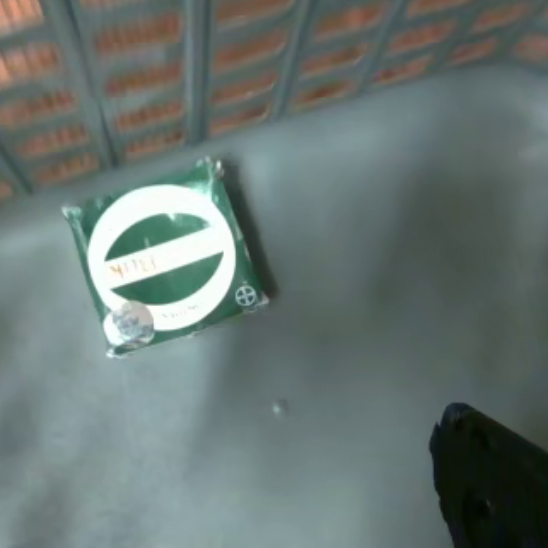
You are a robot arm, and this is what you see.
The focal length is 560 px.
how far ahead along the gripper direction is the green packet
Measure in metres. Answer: 0.114 m
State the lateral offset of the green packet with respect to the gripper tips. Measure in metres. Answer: 0.009 m left
